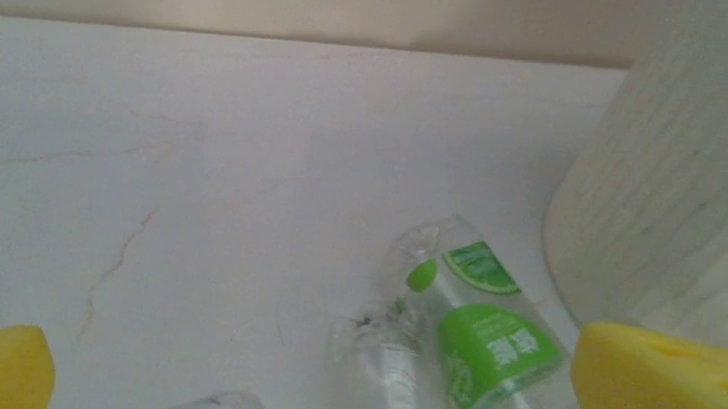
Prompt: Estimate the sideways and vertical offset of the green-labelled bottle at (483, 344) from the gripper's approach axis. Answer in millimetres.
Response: right: 87mm, down: 125mm

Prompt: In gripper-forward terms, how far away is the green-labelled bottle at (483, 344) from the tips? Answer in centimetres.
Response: about 13cm

